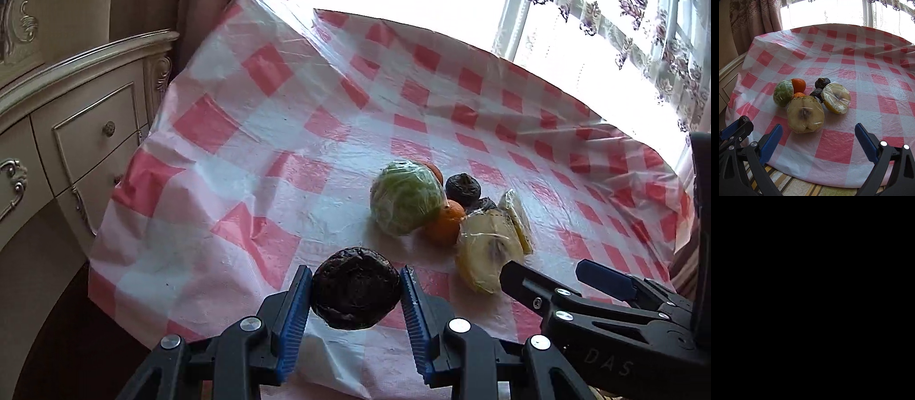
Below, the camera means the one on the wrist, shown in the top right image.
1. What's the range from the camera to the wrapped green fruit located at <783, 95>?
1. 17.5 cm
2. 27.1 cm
1. 17.5 cm
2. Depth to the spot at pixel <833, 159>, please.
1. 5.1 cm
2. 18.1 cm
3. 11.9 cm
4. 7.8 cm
3. 11.9 cm
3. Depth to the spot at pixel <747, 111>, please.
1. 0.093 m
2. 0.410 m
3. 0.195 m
3. 0.195 m
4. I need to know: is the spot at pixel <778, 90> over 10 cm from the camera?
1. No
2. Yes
2. Yes
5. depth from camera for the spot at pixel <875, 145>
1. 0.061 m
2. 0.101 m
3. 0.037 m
1. 0.061 m
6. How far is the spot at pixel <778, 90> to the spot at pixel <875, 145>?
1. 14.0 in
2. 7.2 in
2. 7.2 in
